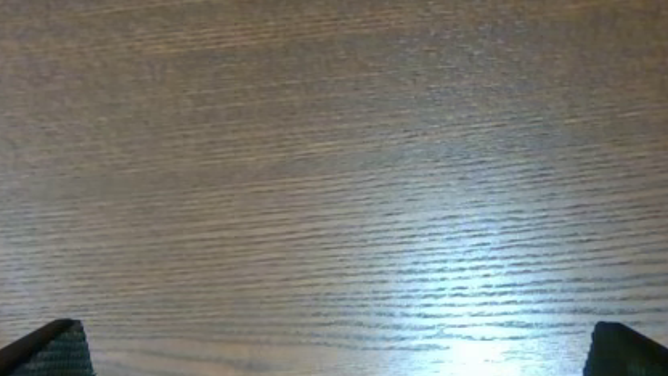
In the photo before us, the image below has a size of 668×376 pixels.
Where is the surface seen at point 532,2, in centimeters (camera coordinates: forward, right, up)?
(16.7, 6.5, 6.1)

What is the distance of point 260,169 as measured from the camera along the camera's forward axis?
0.188 m

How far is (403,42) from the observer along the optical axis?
0.171 m

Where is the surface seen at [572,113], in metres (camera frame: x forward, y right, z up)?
(0.183, 0.084, 0.027)

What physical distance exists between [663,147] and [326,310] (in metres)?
0.142

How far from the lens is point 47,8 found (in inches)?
6.42

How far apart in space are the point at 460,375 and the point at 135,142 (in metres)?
0.164

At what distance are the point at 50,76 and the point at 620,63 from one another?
0.637 feet

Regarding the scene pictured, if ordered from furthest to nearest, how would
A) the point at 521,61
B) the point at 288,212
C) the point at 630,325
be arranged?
the point at 630,325 → the point at 288,212 → the point at 521,61

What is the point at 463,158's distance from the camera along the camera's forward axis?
0.188 meters

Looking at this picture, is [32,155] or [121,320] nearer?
[32,155]

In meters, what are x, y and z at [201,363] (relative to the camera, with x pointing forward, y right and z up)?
(0.223, -0.056, -0.074)

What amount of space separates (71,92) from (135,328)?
0.323 ft

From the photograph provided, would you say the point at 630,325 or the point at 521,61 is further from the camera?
the point at 630,325

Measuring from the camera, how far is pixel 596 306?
0.217 metres

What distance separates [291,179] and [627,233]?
0.132 meters

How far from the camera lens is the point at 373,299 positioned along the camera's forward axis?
0.212 m

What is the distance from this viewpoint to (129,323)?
0.701 feet

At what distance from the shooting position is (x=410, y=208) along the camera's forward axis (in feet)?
0.643

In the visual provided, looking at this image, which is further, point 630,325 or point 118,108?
point 630,325

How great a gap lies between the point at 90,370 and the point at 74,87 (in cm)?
10.9

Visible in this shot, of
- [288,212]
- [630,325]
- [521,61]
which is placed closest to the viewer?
[521,61]

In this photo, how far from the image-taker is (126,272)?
0.204m
